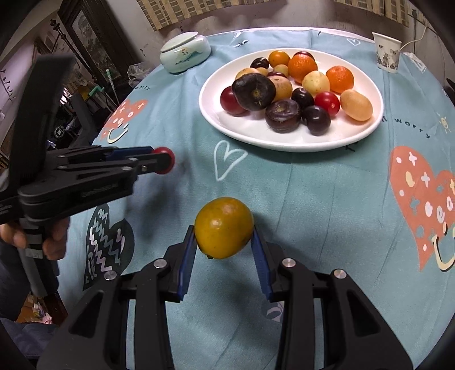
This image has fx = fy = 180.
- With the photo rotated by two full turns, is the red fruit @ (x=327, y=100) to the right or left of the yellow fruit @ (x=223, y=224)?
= right
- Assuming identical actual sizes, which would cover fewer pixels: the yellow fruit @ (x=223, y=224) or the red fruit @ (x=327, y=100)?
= the red fruit
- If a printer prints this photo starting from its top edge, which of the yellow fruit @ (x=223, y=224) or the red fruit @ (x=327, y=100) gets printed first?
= the red fruit
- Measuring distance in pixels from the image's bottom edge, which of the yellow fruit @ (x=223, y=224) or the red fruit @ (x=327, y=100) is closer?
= the yellow fruit
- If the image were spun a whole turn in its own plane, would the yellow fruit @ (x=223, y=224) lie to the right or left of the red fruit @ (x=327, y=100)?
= left
